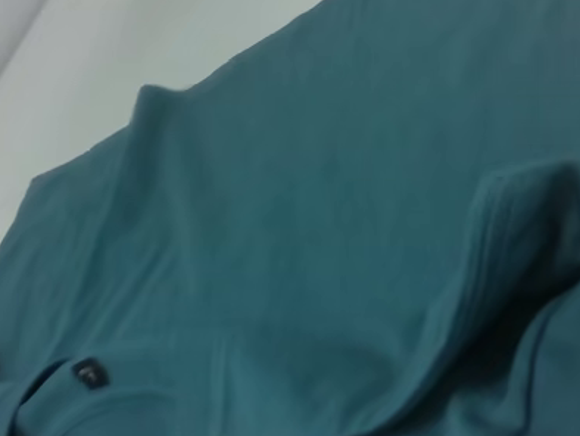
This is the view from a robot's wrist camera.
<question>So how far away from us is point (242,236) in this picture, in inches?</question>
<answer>approximately 17.1 in</answer>
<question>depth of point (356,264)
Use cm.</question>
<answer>approximately 36.3 cm</answer>
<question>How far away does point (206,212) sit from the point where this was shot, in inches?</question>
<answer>approximately 18.5 in</answer>
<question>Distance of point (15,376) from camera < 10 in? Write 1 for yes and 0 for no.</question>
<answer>0</answer>
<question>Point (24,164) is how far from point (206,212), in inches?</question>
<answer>approximately 15.9 in</answer>
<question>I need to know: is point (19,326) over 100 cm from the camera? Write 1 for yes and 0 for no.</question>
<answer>0</answer>
